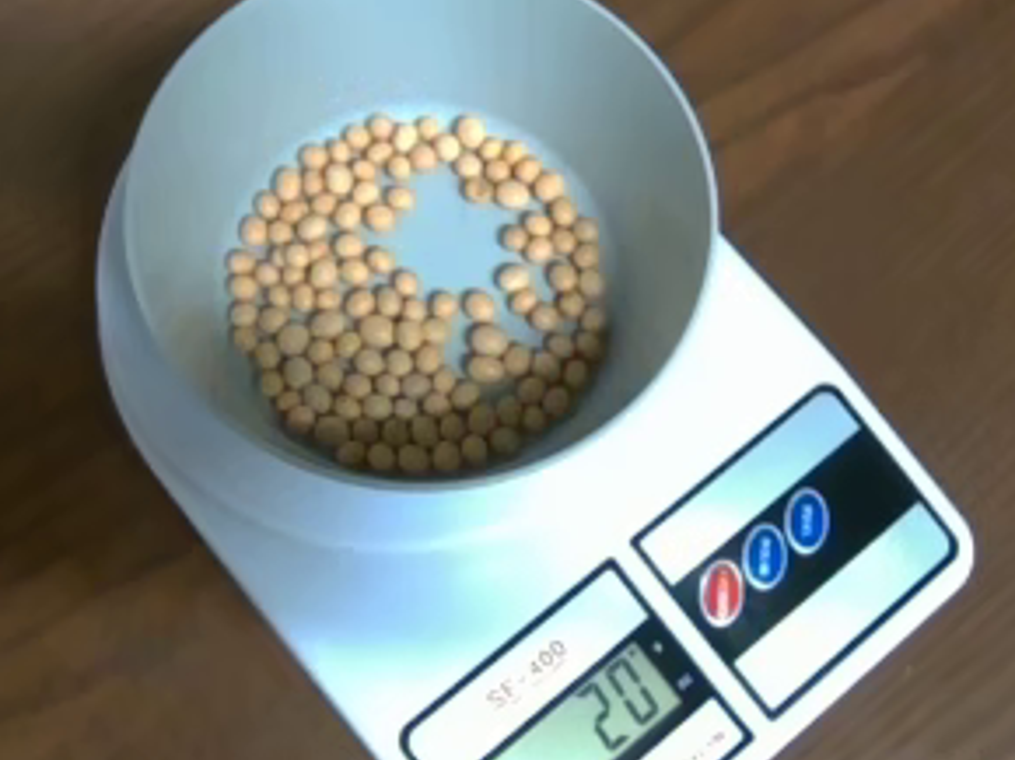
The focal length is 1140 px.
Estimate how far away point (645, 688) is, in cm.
27.2
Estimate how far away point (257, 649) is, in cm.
28.8
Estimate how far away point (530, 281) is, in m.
0.268
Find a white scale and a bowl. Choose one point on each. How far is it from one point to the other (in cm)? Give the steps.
White scale: pixel (575, 660), depth ≈ 27.1 cm
Bowl: pixel (411, 33), depth ≈ 25.9 cm
Offset in the image plane ≈ 15.0 cm
Depth offset = 27.1 - 25.9 = 1.2 cm
Straight-line distance = √(offset in the image plane² + depth offset²) = √(15.0² + 1.2²) = 15.0 cm
